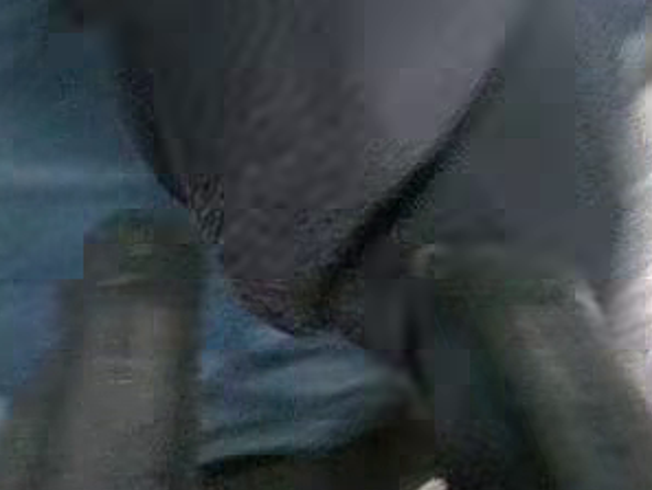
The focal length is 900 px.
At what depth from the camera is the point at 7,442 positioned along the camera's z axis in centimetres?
6.1

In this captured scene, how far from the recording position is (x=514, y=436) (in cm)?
7.2

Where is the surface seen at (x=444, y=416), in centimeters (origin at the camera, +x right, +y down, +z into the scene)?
(1.1, 1.7, 9.1)

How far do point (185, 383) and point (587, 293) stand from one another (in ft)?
0.13

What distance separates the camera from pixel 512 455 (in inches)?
2.81

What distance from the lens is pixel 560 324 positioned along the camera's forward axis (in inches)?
3.12

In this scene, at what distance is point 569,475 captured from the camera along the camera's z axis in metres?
0.07

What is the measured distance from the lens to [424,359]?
0.322ft

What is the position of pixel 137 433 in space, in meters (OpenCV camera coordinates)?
(-0.013, 0.013, 0.062)

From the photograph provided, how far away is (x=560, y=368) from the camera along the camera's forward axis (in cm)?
7.4

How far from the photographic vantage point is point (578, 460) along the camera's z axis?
6.6 centimetres

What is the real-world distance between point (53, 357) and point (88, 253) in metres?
0.02

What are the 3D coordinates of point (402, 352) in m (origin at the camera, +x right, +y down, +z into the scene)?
(0.008, 0.011, 0.099)

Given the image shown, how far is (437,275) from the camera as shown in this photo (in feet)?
0.29
